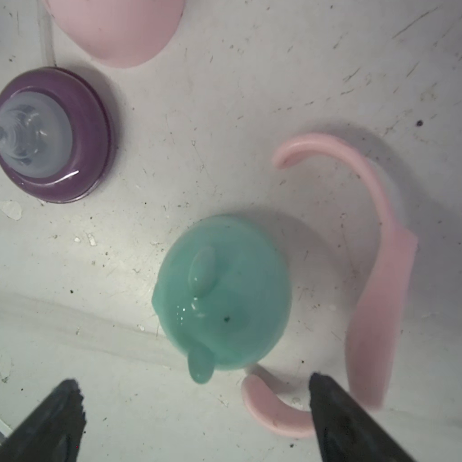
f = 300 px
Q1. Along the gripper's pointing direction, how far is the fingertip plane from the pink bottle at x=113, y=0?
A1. about 8.6 centimeters

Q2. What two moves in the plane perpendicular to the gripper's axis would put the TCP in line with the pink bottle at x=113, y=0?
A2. left: 3.4 centimeters and up: 10.8 centimeters

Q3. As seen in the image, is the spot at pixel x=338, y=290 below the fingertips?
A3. no

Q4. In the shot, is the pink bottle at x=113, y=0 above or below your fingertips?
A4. above

